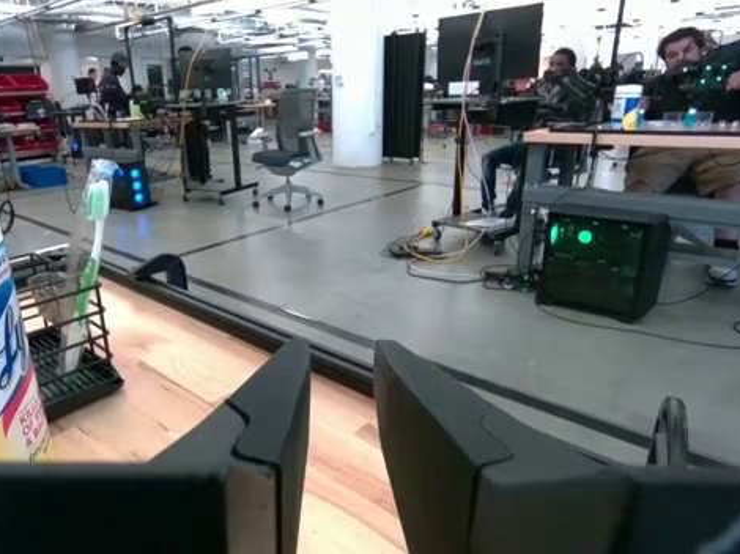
The gripper needs to line up with the toothbrush at (98,191); what side-to-side move does that take? Left 0.163 metres
How far ahead of the fingertips is the toothbrush at (98,191), measured along the gripper's pointing direction? About 0.294 metres
